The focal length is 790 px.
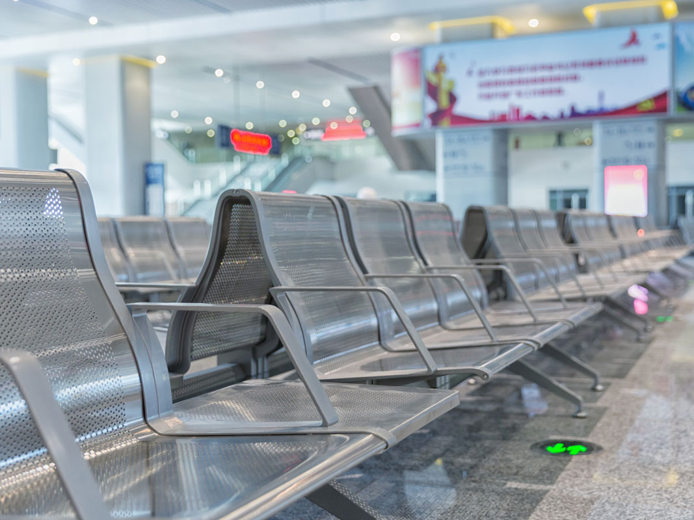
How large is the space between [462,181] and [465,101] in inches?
60.4

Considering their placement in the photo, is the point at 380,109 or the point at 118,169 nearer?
the point at 118,169

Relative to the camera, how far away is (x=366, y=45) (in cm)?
1513

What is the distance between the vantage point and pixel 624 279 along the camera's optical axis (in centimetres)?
544

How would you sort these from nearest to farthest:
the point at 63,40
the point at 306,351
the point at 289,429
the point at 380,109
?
1. the point at 289,429
2. the point at 306,351
3. the point at 63,40
4. the point at 380,109

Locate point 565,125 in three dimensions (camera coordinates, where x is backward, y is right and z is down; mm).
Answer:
(-14444, 3992, -2453)

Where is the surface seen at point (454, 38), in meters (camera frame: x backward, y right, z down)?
(-14.35, 1.96, -4.02)

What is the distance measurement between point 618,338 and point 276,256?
416 centimetres

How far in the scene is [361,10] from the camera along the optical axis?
1304 cm

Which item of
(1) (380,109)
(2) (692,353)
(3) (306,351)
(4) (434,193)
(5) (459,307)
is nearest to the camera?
(3) (306,351)

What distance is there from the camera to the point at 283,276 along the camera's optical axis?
2302 mm

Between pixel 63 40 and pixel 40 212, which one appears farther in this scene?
pixel 63 40

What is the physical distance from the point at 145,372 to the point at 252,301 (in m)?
0.77

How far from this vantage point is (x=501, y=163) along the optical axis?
603 inches

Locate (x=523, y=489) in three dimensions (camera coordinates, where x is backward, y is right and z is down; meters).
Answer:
(-2.52, 0.56, 0.73)

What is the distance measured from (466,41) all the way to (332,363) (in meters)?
12.6

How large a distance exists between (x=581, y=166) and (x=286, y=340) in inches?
985

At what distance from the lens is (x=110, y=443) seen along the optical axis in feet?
5.02

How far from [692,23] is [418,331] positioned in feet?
39.6

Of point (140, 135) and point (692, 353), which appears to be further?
point (140, 135)

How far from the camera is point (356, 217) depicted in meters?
3.01

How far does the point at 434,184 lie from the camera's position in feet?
87.1

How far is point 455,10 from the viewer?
12.9 metres
